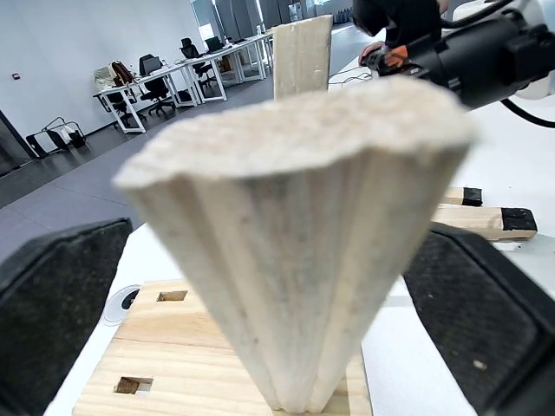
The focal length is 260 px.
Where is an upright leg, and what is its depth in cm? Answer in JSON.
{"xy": [303, 260], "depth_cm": 4.4}
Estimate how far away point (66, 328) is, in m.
0.07
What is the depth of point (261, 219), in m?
0.04
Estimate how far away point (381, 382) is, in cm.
19.2
